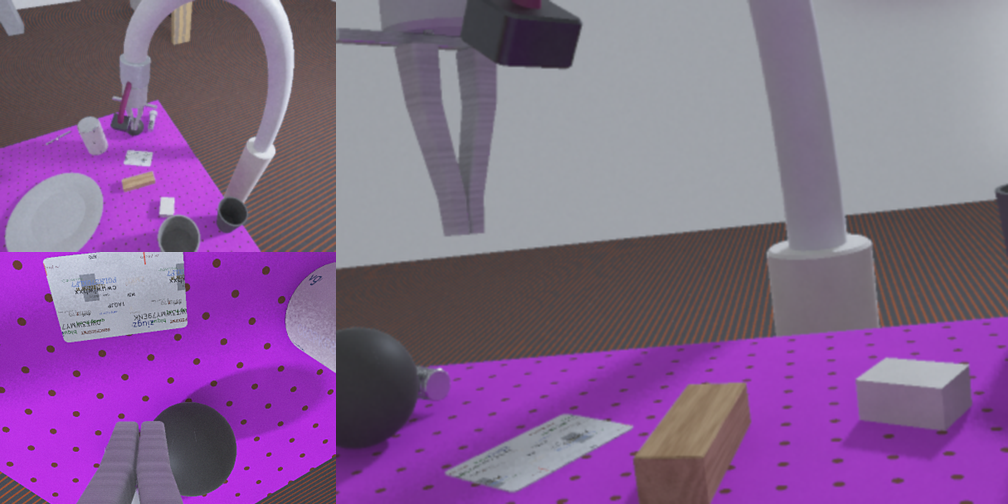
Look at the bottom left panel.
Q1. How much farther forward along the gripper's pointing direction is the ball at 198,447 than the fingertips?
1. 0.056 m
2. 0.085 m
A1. 1

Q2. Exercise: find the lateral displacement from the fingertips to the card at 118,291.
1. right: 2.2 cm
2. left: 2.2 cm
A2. 2

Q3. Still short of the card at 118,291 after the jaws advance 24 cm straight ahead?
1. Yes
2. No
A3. 2

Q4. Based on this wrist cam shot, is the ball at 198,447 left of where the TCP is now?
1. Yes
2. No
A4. 2

